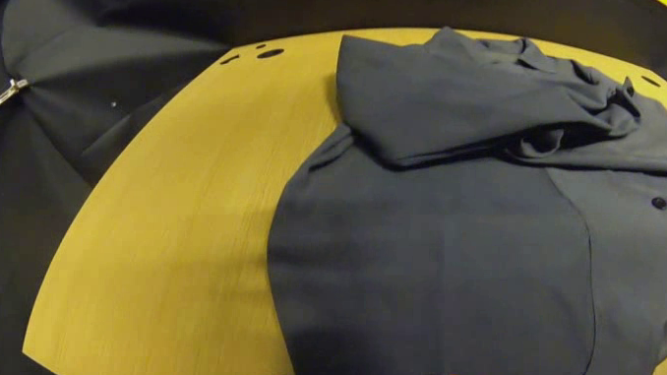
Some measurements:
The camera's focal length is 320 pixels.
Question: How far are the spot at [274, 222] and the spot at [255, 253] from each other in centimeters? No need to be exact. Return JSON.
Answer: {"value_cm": 3}

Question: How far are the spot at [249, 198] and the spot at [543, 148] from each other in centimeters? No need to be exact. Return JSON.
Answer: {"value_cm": 24}

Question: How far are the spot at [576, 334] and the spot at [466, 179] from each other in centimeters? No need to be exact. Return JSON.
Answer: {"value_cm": 14}

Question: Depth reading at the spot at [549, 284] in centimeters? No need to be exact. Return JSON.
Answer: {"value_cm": 14}

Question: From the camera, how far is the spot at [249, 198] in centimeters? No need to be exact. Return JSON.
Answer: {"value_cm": 25}

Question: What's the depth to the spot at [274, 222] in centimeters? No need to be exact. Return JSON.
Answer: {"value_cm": 22}

